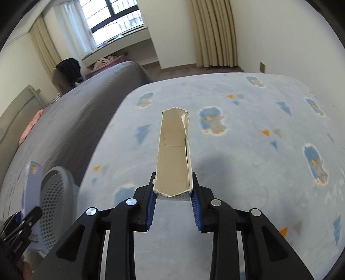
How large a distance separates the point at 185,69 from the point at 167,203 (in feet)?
6.047

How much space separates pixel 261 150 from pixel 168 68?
1890 mm

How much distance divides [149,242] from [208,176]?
12.7 centimetres

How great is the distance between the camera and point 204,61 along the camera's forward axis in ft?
4.620

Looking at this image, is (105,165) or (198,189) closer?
(198,189)

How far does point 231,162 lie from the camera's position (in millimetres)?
188

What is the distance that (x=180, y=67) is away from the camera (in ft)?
5.358

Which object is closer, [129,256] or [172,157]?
[129,256]

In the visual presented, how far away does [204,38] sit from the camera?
1.147 meters

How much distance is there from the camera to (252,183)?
0.522 ft

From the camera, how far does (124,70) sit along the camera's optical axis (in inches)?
29.39

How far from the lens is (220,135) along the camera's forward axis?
0.737ft

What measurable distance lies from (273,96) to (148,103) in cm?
34.8

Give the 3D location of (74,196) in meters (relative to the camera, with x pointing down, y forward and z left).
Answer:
(0.102, 0.205, 0.207)

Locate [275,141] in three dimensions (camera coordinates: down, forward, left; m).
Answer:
(-0.010, 0.186, -0.181)

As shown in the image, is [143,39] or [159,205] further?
[143,39]

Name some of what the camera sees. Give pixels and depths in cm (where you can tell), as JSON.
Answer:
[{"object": "blue patterned blanket", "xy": [248, 151], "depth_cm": 19.1}, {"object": "purple box", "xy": [32, 194]}, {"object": "bin", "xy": [56, 204]}, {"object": "torn-open cardboard box", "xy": [174, 155], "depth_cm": 11.0}]

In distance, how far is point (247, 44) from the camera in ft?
2.806
